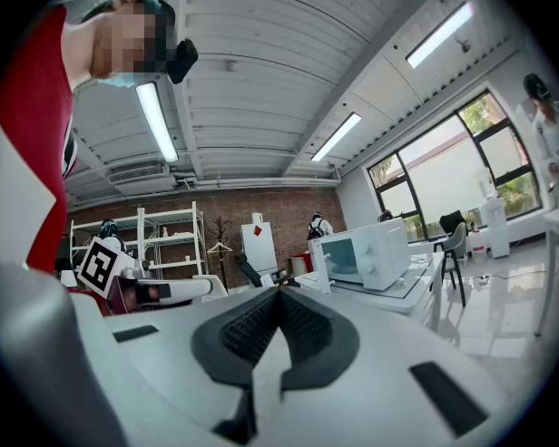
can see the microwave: yes
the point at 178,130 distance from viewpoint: 149cm
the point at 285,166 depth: 296cm
